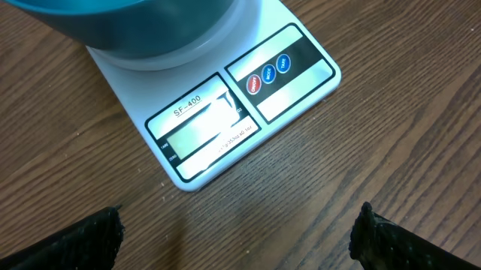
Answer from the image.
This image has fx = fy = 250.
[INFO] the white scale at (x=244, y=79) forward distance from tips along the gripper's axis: 115 millimetres.
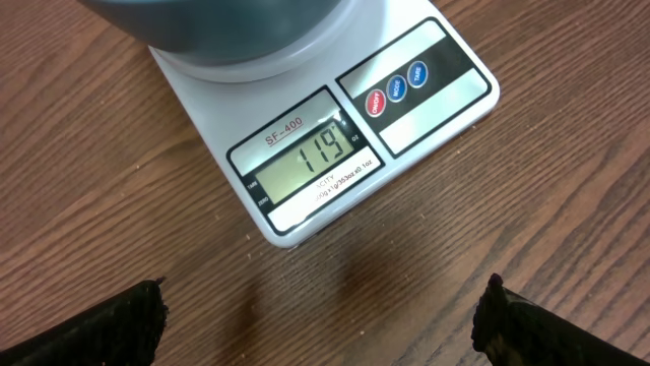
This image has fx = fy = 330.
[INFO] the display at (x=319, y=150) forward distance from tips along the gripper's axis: 96 millimetres.
